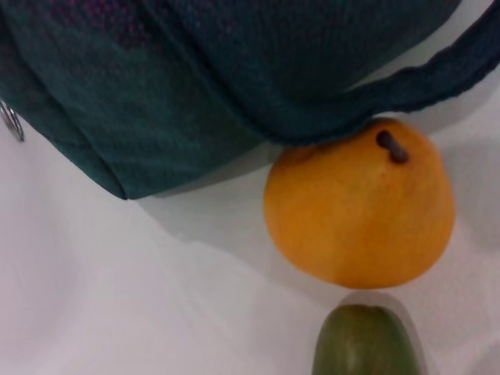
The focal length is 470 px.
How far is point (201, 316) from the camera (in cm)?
22.1
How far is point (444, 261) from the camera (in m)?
0.208
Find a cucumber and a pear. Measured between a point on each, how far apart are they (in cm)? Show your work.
Cucumber: pixel (364, 343), depth ≈ 17.6 cm
Pear: pixel (358, 206), depth ≈ 17.2 cm
Gap in the image plane ≈ 5.1 cm
Depth gap = 17.6 − 17.2 = 0.4 cm
Straight-line distance = √(gap in the image plane² + depth gap²) = √(5.1² + 0.4²) = 5.1 cm
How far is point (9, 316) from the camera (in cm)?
23.6
